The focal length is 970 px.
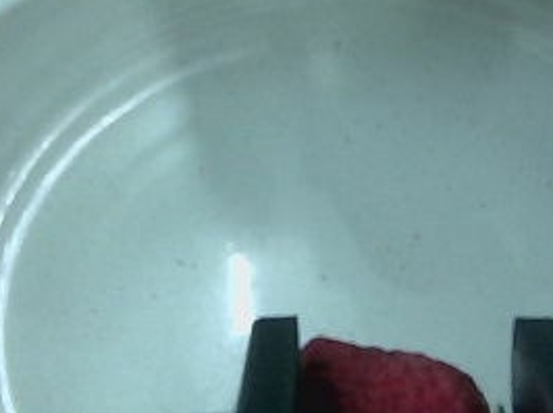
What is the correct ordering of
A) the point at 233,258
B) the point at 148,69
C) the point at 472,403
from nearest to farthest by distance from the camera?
the point at 472,403 → the point at 148,69 → the point at 233,258

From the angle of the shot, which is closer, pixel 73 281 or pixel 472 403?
pixel 472 403

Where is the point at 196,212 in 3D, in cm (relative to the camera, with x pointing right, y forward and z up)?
(-1.5, 18.4, -0.1)

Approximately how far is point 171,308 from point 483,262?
0.061 m

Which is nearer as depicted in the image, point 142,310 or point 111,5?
point 111,5

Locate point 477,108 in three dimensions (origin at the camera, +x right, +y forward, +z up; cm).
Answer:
(3.5, 16.9, 1.7)

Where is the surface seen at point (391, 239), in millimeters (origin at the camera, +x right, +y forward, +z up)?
(22, 183, -6)

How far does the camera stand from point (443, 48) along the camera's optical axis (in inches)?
6.38

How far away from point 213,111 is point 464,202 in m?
0.049

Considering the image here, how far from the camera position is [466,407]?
14.3 cm

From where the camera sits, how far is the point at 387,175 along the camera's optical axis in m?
0.177

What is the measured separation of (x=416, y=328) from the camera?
0.630 ft

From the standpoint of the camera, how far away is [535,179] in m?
0.175

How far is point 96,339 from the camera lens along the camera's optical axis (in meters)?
0.197

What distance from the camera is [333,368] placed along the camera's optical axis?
0.492 ft

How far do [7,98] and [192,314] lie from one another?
0.056 meters

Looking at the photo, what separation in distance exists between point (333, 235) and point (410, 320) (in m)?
0.024

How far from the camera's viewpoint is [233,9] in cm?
15.9

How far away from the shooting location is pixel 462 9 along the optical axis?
155 mm

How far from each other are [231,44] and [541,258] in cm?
7.1

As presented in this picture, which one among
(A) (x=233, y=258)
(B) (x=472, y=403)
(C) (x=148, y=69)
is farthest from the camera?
(A) (x=233, y=258)

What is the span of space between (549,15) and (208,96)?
0.060 meters
